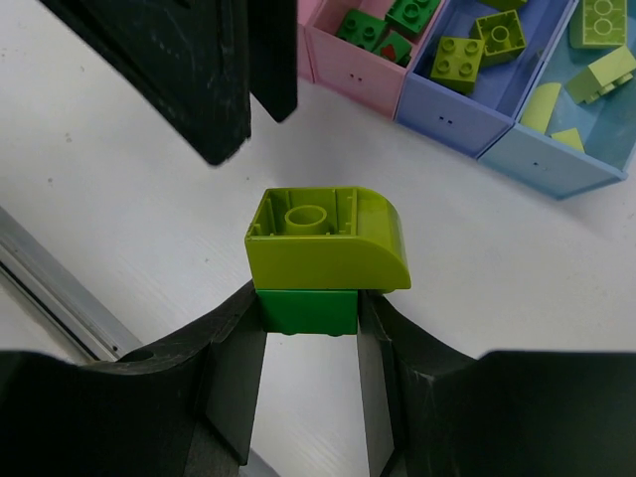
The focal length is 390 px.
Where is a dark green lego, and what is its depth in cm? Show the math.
Pixel: (361, 29)
Opposite edges: (343, 21), (380, 37)
Span in the image = √((380 - 343)² + (37 - 21)²) = 40 px
Physical span ≈ 3.3 cm
Distance from the camera = focal length × physical span / span in the image = 390 × 3.3 / 40 = 32.2 cm
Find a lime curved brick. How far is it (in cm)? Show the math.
Pixel: (321, 238)
Opposite edges: (245, 238), (401, 238)
Span in the image = 401 - 245 = 156 px
Physical span ≈ 4.7 cm
Distance from the camera = focal length × physical span / span in the image = 390 × 4.7 / 156 = 11.8 cm
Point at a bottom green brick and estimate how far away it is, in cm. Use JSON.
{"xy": [310, 312], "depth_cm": 12.7}
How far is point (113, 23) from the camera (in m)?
0.089
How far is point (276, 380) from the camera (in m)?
0.306
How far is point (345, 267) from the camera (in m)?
0.114
